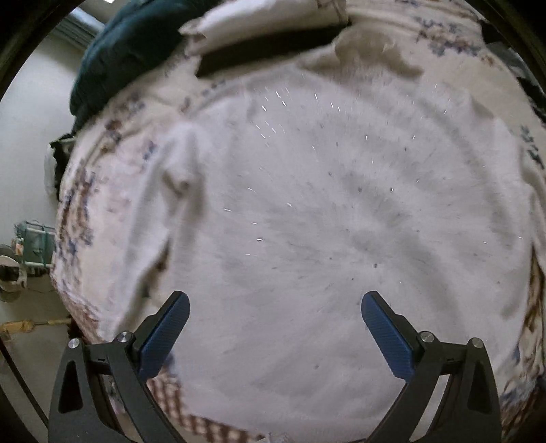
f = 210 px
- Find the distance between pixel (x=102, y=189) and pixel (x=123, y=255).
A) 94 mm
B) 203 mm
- B)
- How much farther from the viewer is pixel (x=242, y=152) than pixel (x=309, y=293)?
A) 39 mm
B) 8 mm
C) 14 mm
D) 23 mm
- A)
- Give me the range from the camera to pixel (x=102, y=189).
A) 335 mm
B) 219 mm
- A)
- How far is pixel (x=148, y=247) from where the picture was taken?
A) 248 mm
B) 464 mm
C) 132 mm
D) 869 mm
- A)
